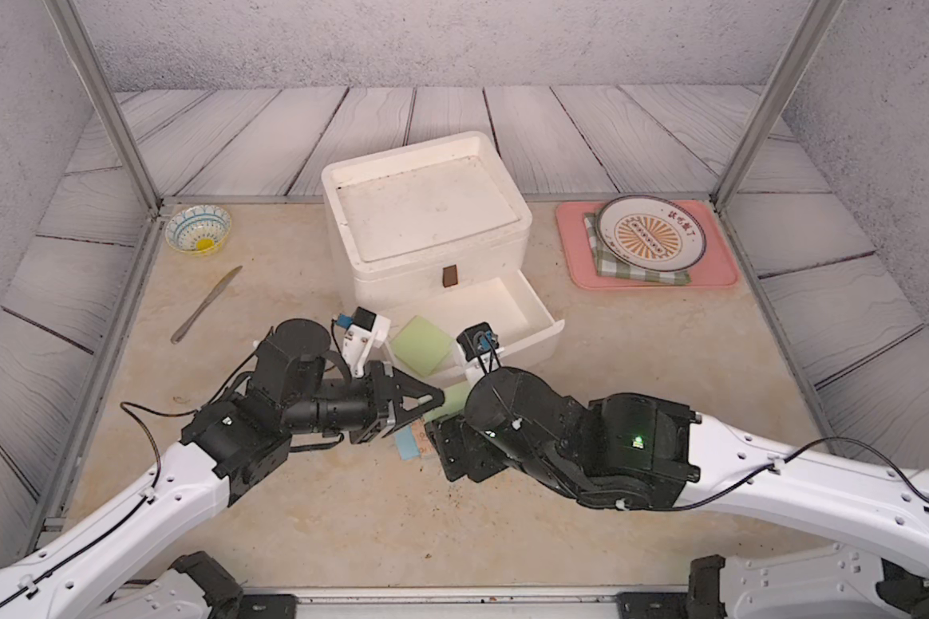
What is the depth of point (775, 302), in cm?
111.9
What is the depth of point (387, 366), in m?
0.661
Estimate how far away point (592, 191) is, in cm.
127.1
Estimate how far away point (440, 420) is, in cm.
60.6
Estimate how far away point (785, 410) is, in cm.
94.6
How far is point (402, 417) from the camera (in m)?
0.648
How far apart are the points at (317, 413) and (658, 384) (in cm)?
60.4
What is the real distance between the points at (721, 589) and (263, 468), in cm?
50.0
